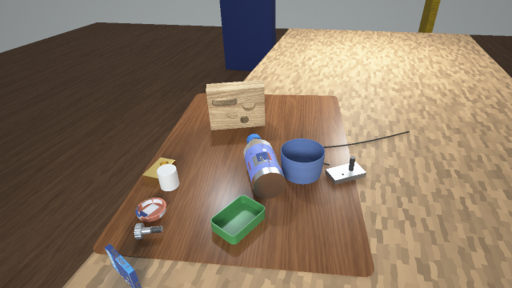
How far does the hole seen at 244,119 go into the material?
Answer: 32 mm
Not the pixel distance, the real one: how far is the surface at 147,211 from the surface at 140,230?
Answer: 61 mm
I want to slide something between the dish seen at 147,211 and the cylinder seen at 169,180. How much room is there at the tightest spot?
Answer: 27 mm
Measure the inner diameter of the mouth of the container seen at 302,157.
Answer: 79 mm
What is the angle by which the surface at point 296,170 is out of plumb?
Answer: 3°
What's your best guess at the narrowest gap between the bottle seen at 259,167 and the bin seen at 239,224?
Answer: 13 mm
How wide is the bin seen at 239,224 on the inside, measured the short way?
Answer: 51 mm
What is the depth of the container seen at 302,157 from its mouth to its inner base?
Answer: 43 mm
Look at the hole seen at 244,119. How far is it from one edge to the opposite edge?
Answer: 21 mm
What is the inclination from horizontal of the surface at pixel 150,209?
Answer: 0°
